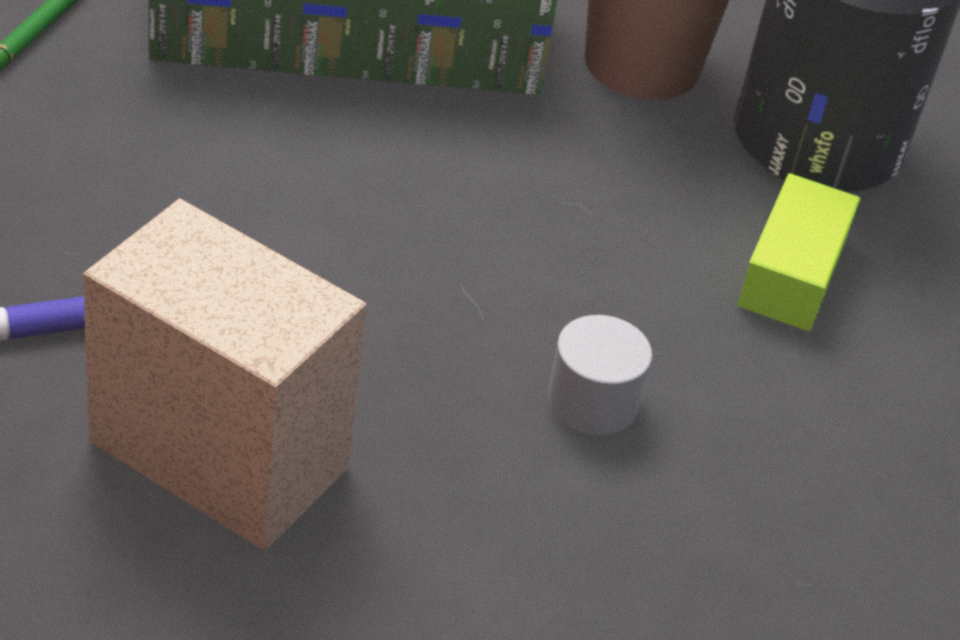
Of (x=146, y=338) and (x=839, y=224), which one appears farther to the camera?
(x=839, y=224)

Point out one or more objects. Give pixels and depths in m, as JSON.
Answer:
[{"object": "cylinder", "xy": [599, 374], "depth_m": 0.720}]

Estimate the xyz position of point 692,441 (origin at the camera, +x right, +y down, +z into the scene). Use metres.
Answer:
(0.083, 0.047, 0.743)

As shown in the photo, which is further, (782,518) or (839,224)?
(839,224)

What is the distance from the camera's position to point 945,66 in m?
0.941

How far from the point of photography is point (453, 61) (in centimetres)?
87.1

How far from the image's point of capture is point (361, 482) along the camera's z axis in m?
0.709

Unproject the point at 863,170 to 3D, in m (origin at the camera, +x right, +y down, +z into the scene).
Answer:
(0.170, -0.066, 0.846)

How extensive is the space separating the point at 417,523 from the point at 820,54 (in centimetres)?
27.3

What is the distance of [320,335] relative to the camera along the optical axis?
0.638 meters

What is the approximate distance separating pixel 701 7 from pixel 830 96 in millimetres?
77

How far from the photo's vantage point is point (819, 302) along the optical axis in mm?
782

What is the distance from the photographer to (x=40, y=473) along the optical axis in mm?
694

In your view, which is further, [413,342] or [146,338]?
[413,342]

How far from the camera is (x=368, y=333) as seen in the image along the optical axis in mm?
764

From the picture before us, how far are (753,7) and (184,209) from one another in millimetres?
391

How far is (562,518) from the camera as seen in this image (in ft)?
2.322

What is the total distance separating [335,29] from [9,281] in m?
0.194
